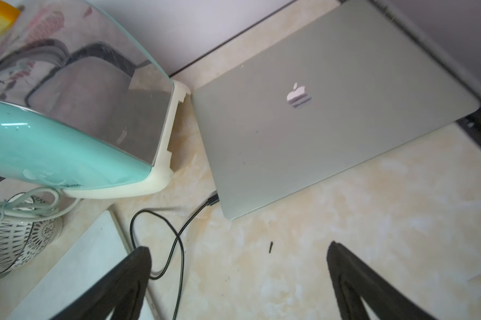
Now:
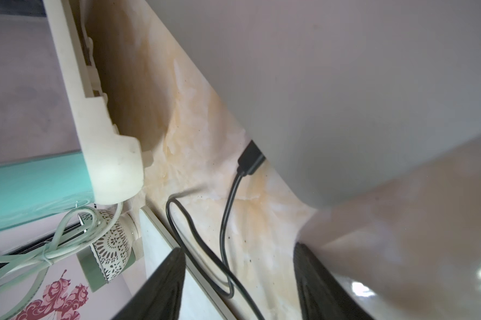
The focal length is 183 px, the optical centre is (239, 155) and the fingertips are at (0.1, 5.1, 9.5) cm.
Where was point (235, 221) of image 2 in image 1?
[187, 229]
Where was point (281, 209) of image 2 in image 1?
[214, 224]
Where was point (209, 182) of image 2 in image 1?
[183, 206]
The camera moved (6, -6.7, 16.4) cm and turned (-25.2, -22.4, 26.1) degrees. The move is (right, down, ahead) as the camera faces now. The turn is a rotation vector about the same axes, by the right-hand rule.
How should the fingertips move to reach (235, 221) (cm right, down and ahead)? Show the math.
In image 1: (187, 229)
Lens distortion: small
With the camera's turn undone = (187, 229) rotated by (25.2, 22.4, -26.1) degrees = (277, 144)
Shift in y = 144 − 221 = -77 px
Pixels from centre = 144 − 155 = -11 px
Depth = (focal length × move down − pixels from centre × move ahead) ÷ shift = (183 × (-6.7) − (-11) × 16.4) ÷ (-77) = (-1226.1 − (-180.4)) ÷ (-77) = -1045.7 ÷ (-77) = 13.6 cm
Right of the camera ≈ -0.3 cm
Down from the camera ≈ 4.6 cm
From the fingertips = (right, down, depth) − fingertips = (-0.3, 4.6, 13.6) − (0.1, 5.1, 9.5) = (-0.4, -0.5, 4.1) cm
Between the fingers? no
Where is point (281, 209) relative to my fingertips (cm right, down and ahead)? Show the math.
In image 1: (214, 224)
Lens distortion: small
With the camera's turn undone = (214, 224) rotated by (25.2, 22.4, -26.1) degrees = (299, 131)
Shift in y = 131 − 209 = -78 px
Pixels from centre = 131 − 155 = -24 px
Depth = (focal length × move down − pixels from centre × move ahead) ÷ shift = (183 × (-6.7) − (-24) × 16.4) ÷ (-78) = (-1226.1 − (-393.6)) ÷ (-78) = -832.5 ÷ (-78) = 10.7 cm
Right of the camera ≈ 2.5 cm
Down from the camera ≈ 2.9 cm
From the fingertips = (right, down, depth) − fingertips = (2.5, 2.9, 10.7) − (0.1, 5.1, 9.5) = (2.4, -2.2, 1.2) cm
Between the fingers? no
